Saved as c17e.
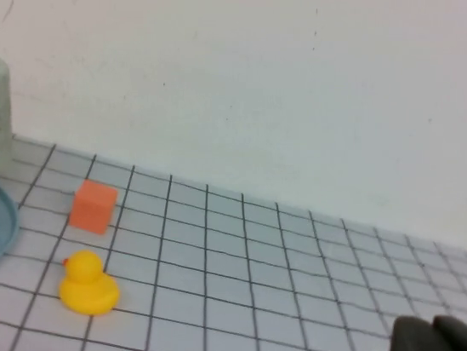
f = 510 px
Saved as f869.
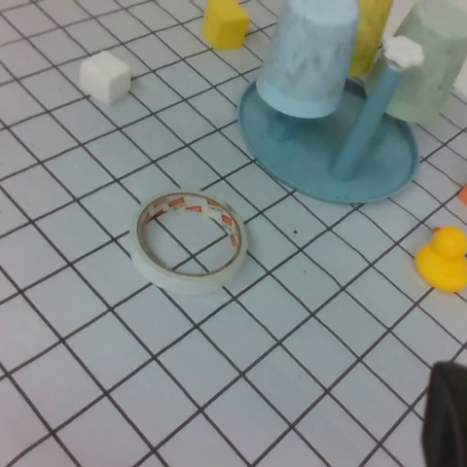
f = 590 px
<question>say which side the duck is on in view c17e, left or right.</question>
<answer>Left</answer>
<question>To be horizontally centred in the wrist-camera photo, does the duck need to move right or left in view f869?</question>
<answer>Left</answer>
